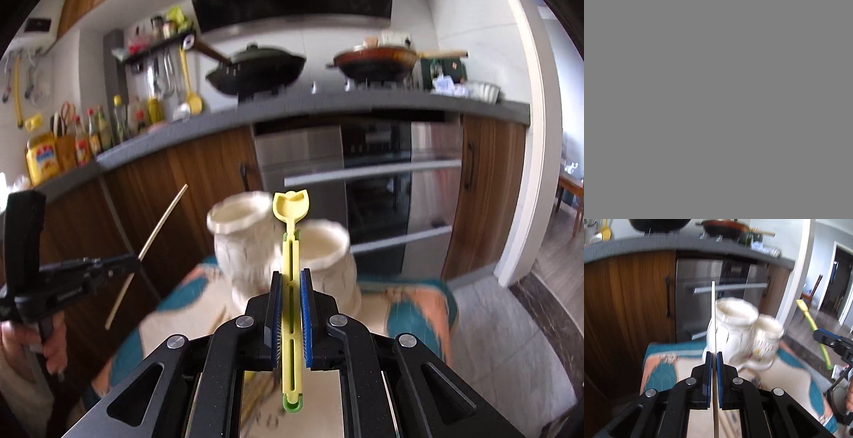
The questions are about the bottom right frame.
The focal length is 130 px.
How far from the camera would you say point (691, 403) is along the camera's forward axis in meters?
0.066

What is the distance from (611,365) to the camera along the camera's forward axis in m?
0.370

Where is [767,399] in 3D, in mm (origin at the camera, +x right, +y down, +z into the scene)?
(31, 45, 68)

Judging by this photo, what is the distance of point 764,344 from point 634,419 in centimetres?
25.1

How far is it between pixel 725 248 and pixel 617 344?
1.764ft

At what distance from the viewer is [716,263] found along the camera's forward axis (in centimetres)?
46.9

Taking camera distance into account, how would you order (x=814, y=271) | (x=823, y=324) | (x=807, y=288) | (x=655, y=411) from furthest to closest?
(x=807, y=288)
(x=814, y=271)
(x=823, y=324)
(x=655, y=411)

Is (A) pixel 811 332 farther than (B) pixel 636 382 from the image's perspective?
Yes

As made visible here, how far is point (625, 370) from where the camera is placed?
1.400 feet

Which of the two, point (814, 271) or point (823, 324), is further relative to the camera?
point (814, 271)

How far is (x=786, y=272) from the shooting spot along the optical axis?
0.918 meters

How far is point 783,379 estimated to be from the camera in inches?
11.44

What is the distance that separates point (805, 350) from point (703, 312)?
1.343 m

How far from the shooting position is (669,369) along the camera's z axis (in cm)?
26.9

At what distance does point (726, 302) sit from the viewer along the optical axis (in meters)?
0.253

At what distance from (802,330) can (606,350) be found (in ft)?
6.998

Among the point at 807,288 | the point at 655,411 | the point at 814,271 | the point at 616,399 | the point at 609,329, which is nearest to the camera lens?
the point at 655,411

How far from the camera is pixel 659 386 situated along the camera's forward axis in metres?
0.230

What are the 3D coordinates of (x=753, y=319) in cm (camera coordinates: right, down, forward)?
(5.9, -1.5, 21.3)

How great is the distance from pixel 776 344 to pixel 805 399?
0.584ft

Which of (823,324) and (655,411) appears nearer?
(655,411)

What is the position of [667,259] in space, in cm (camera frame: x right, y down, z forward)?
(-15.9, -21.6, 34.2)

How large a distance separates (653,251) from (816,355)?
172.5cm
